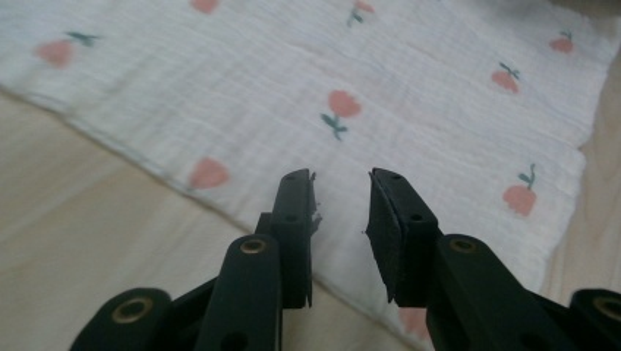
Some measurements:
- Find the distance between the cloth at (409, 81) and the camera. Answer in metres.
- ~0.182 metres
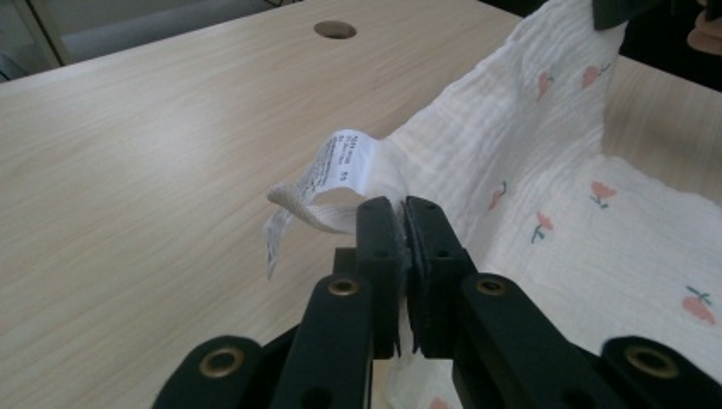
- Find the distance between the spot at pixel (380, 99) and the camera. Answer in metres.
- ~0.335 metres
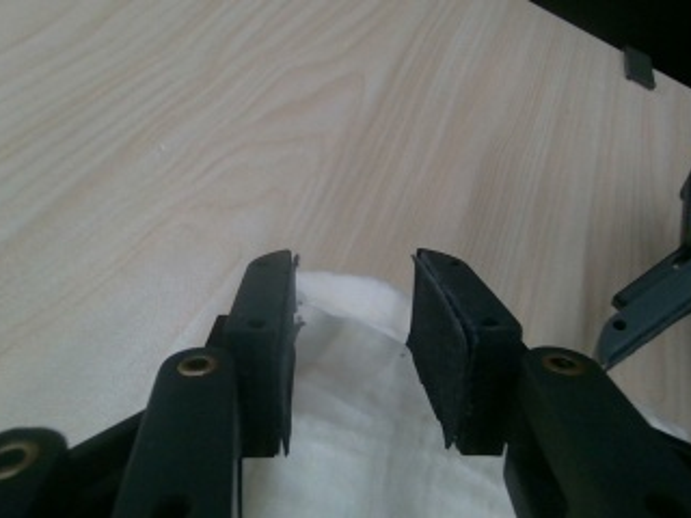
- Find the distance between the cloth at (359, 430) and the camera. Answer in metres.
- ~0.116 metres
